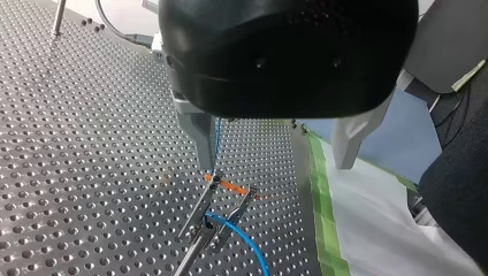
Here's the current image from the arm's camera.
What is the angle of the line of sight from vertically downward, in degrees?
65°
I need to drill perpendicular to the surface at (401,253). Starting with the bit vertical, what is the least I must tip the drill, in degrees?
5°
